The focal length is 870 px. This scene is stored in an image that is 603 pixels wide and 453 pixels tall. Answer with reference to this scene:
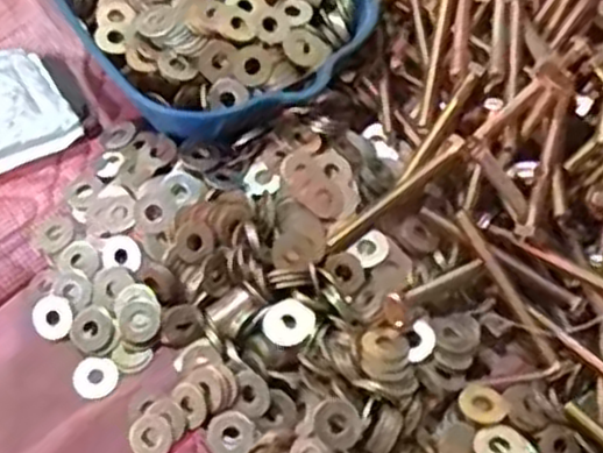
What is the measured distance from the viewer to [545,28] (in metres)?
0.565

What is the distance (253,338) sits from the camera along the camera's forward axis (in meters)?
0.490

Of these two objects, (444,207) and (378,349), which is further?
(444,207)

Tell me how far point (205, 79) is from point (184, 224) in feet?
0.299

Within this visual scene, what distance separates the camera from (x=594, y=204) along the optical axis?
53.0cm

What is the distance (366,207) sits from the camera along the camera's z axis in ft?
1.706

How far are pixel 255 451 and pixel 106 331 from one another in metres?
0.113

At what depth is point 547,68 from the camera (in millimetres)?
517

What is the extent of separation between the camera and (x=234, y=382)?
47.4cm

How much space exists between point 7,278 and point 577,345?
0.328 m

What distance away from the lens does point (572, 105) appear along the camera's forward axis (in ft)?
1.738

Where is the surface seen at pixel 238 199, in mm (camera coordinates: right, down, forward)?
(-38, -16, 517)

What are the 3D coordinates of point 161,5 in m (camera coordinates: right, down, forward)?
(-0.088, -0.138, 0.534)

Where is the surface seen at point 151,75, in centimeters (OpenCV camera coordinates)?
(-9.1, -9.2, 52.1)

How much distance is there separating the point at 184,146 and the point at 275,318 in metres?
0.128

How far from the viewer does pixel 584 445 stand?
0.490m

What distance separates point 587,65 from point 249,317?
0.251m

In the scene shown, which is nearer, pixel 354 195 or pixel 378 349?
pixel 378 349

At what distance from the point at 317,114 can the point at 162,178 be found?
0.114 metres

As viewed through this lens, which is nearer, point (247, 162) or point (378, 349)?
point (378, 349)

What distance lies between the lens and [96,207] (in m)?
0.531
